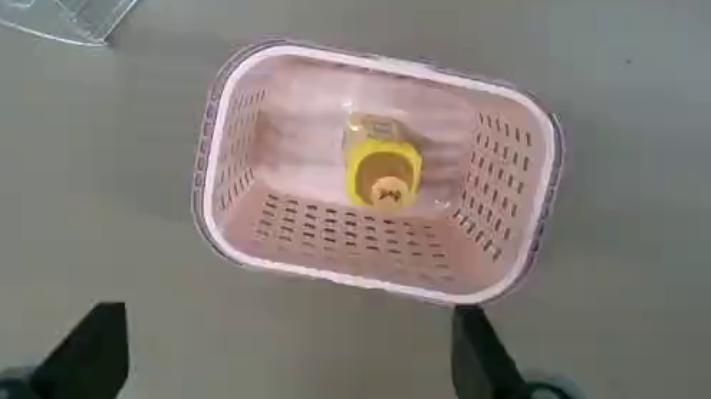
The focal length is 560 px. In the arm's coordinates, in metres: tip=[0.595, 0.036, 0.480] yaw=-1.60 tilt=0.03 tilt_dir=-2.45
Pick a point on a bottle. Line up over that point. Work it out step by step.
Bottle: pixel (382, 160)
Where the gripper would land: (315, 115)
Gap right in the image ≈ 0.057 m
Gap up in the image ≈ -0.015 m
Image right, in the arm's axes = (cos(yaw), sin(yaw)) = (cos(-1.60), sin(-1.60)) = (-0.029, -1.000)
Image up, in the arm's axes = (-sin(yaw), cos(yaw)) = (1.000, -0.029)
Move = gap right · image right + gap up · image up = 0.057 · (-0.029, -1.000) + (-0.015) · (1.000, -0.029) = (-0.017, -0.057) m
Goal = tip + move = (0.595, 0.036) + (-0.017, -0.057) = (0.578, -0.021) m
Length of the move = √((-0.017)² + (-0.057)²) = 0.059 m
Lined up to begin with (within 0.02 m)? 0.059 ≥ 0.02, so no
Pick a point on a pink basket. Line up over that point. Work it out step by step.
Pink basket: pixel (273, 210)
Where the gripper would land: (315, 115)
Gap right in the image ≈ -0.041 m
Gap up in the image ≈ -0.085 m
Image right, in the arm's axes = (cos(yaw), sin(yaw)) = (cos(-1.60), sin(-1.60)) = (-0.029, -1.000)
Image up, in the arm's axes = (-sin(yaw), cos(yaw)) = (1.000, -0.029)
Move = gap right · image right + gap up · image up = -0.041 · (-0.029, -1.000) + (-0.085) · (1.000, -0.029) = (-0.084, 0.043) m
Goal = tip + move = (0.595, 0.036) + (-0.084, 0.043) = (0.511, 0.079) m
Length of the move = √((-0.084)² + 0.043²) = 0.094 m
Lined up to begin with (within 0.02 m)? 0.094 ≥ 0.02, so no
